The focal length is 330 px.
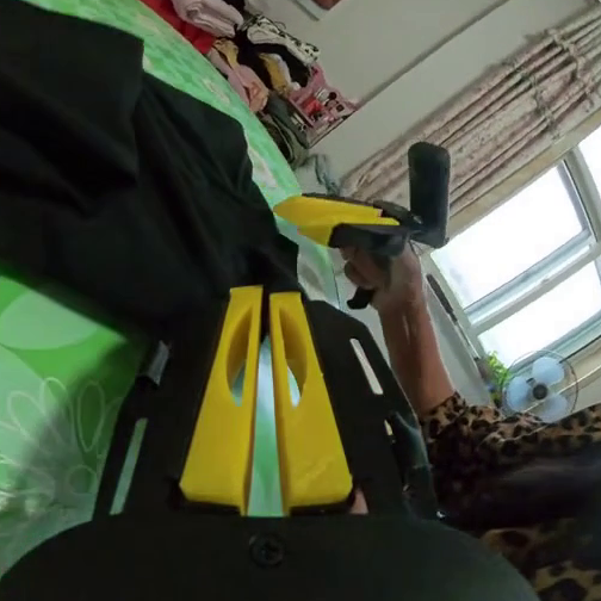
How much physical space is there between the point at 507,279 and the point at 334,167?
1613 mm

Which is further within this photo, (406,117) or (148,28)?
(406,117)

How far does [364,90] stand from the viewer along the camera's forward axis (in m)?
1.77

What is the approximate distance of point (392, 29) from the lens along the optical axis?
1.56m

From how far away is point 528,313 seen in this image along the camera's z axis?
235.4 cm

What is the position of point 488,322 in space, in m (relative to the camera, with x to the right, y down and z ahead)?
(1.461, 0.173, 2.392)

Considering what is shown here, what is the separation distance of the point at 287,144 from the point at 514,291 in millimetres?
2036

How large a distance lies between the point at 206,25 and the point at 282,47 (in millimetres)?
466

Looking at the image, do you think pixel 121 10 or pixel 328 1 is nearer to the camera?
pixel 121 10

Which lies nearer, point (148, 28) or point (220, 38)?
point (148, 28)

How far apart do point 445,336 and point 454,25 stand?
1.99 m

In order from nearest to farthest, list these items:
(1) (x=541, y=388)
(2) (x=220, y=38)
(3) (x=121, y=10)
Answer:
(3) (x=121, y=10), (2) (x=220, y=38), (1) (x=541, y=388)

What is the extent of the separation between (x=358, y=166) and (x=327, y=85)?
0.54 m

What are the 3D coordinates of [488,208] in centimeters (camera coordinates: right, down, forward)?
(113.6, -53.6, 180.3)

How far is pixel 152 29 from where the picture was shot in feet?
1.55

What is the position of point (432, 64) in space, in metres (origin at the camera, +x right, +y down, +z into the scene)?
(0.795, -1.316, 1.556)

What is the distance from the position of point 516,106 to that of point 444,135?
17.99 inches

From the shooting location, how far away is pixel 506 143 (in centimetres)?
152.6

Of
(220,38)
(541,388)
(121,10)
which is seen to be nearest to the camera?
(121,10)

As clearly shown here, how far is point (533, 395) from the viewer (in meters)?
1.83

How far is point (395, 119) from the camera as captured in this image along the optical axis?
5.645 feet

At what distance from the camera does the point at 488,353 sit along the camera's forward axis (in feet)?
8.28

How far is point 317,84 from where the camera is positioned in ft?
5.67
